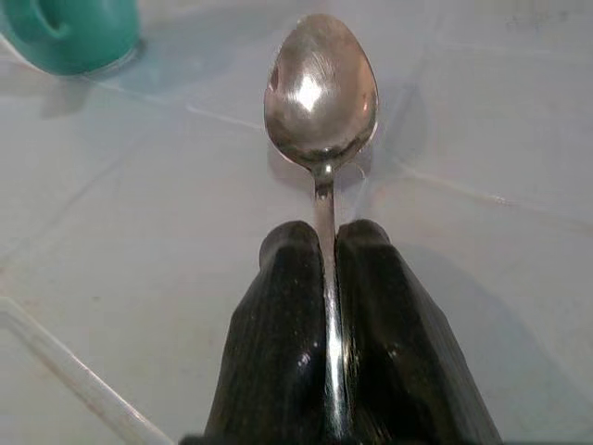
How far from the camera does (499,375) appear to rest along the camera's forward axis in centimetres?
8.6

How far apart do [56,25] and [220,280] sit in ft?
0.550

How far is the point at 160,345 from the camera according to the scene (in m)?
0.102

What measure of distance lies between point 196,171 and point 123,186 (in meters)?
0.031

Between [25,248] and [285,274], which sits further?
[25,248]

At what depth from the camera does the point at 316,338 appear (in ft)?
0.200

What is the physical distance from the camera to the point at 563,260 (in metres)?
0.104

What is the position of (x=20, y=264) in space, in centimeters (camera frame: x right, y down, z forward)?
(-9.5, 1.7, 12.9)

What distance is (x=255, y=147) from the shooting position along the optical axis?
0.504 feet

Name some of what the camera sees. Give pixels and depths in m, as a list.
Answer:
- metal spoon (321, 93): 0.126 m

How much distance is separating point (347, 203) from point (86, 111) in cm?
15.5

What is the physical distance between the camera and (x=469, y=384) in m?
0.062

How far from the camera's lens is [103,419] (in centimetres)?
9.1

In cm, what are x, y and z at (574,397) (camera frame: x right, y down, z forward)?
(6.1, 4.0, 8.1)

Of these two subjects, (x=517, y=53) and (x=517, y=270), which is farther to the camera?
(x=517, y=53)

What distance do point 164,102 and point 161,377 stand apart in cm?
14.5

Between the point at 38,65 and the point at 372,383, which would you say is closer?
the point at 372,383

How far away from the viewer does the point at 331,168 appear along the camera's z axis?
0.427ft
